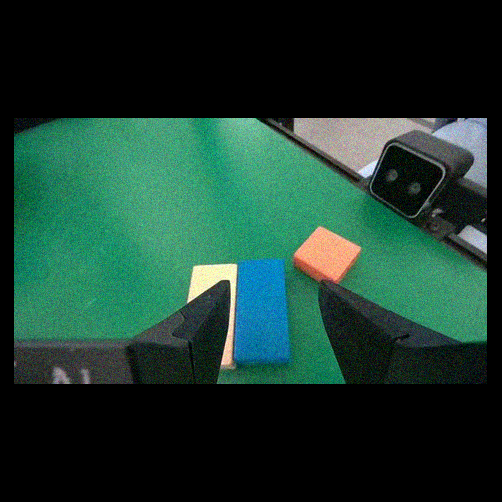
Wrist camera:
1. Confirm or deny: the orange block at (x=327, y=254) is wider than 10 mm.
yes
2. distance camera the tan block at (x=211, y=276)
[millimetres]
147 mm
